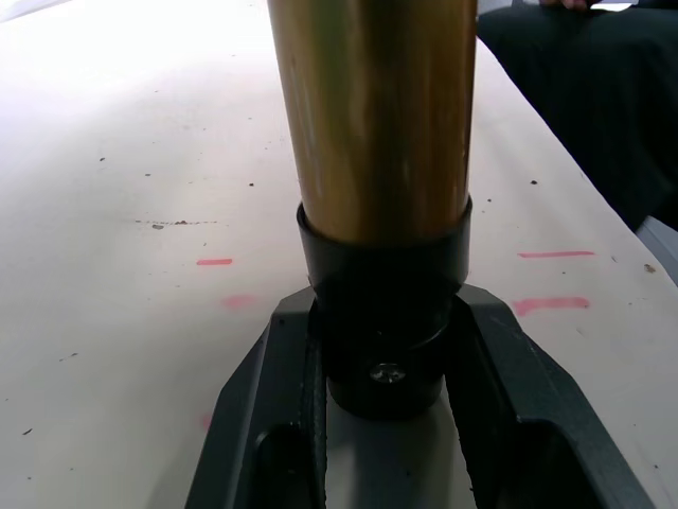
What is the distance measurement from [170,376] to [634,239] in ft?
0.493

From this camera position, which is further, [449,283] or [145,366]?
[145,366]

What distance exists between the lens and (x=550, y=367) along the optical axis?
2.47 inches

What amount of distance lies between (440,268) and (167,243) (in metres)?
0.106

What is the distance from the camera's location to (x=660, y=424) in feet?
0.296

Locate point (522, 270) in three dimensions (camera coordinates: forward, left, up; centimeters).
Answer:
(12.9, -5.7, -0.6)

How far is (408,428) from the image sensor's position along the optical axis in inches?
3.59

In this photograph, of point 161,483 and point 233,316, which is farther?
point 233,316

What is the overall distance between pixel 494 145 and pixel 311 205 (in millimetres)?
151

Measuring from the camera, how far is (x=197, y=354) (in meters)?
0.107

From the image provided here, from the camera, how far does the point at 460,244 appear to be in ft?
0.219

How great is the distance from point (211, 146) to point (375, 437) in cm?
15.0

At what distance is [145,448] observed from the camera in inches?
3.52

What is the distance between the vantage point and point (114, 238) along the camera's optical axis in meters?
0.144

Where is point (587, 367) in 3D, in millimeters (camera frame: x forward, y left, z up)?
(102, -61, -29)

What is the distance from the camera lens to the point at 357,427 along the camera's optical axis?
9.2 cm

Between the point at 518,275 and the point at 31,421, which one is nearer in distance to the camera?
the point at 31,421
